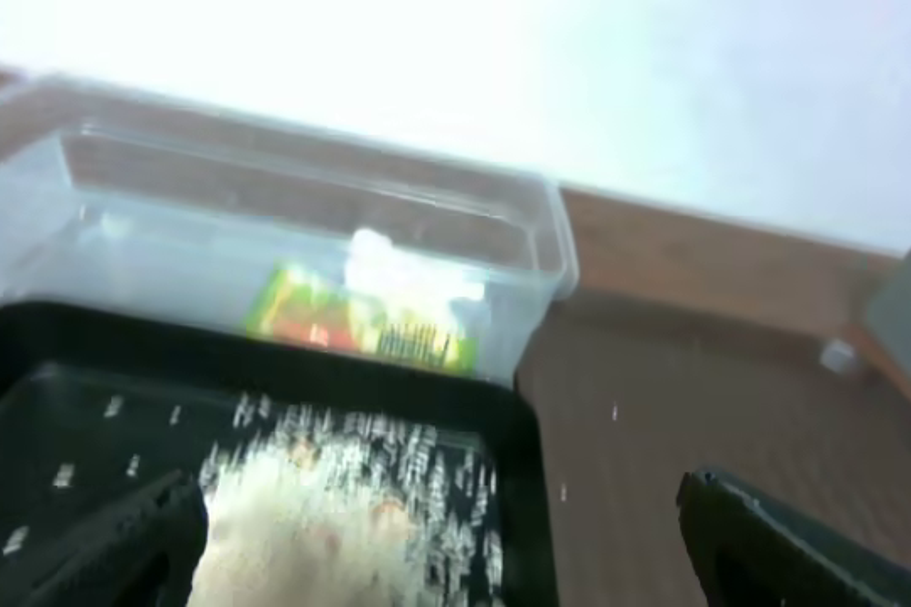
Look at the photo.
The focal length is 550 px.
The distance from the fingertips to the shallow black rectangular tray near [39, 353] is 10.7 inches.
